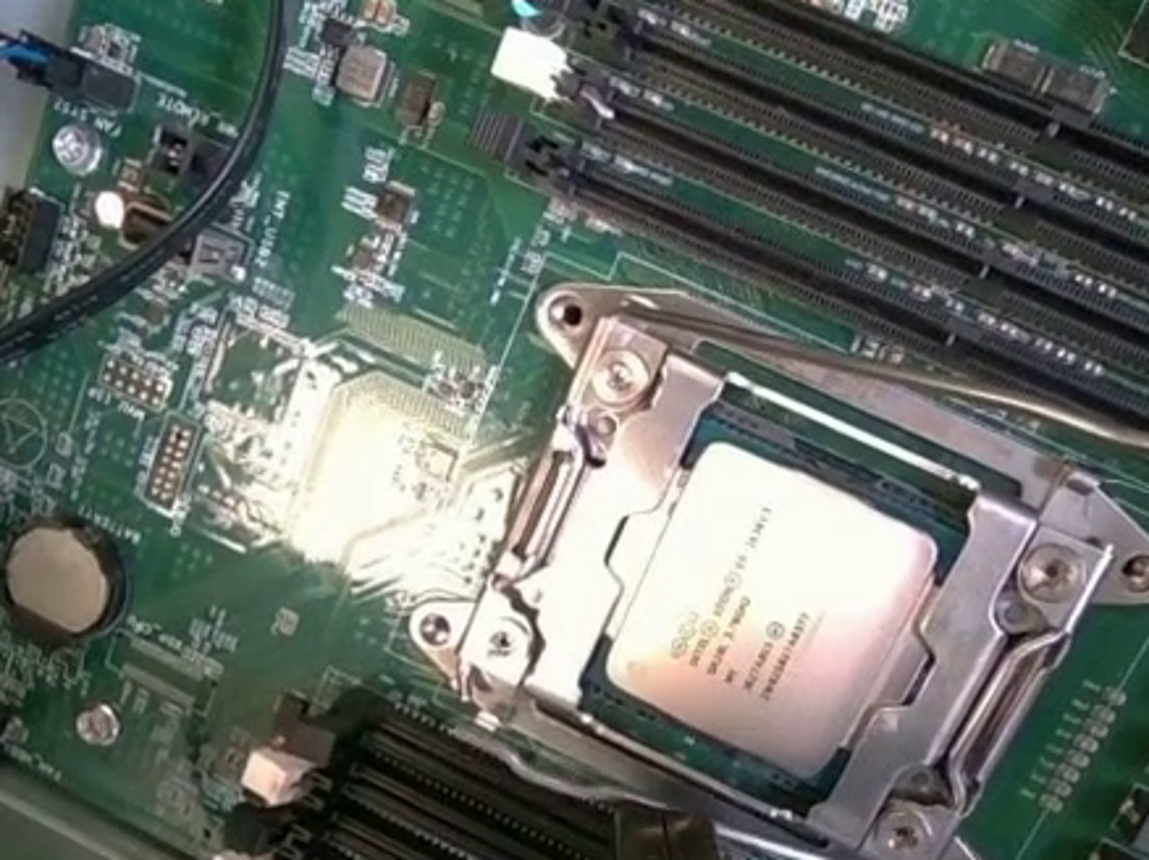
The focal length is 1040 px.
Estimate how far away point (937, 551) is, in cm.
15.0
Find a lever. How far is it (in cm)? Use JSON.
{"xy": [977, 394], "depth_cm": 14.9}
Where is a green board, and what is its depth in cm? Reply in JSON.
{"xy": [166, 523], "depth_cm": 18.1}
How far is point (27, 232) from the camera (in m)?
0.171
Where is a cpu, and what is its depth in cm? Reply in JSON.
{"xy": [777, 599], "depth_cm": 15.5}
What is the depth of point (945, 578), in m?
0.150
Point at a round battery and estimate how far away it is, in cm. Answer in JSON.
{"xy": [66, 572], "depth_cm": 18.1}
